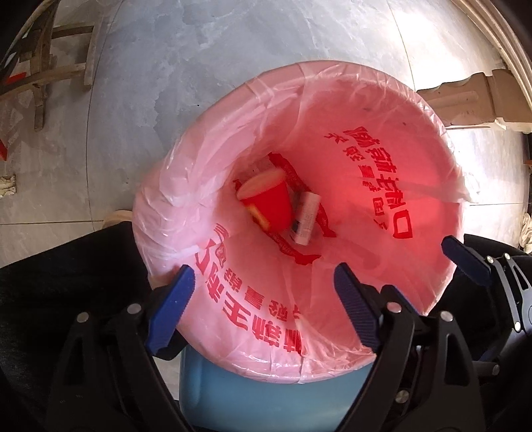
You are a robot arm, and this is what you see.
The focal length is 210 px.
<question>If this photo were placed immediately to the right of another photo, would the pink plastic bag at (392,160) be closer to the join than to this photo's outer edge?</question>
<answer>no</answer>
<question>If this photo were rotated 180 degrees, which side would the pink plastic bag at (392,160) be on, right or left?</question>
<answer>left</answer>
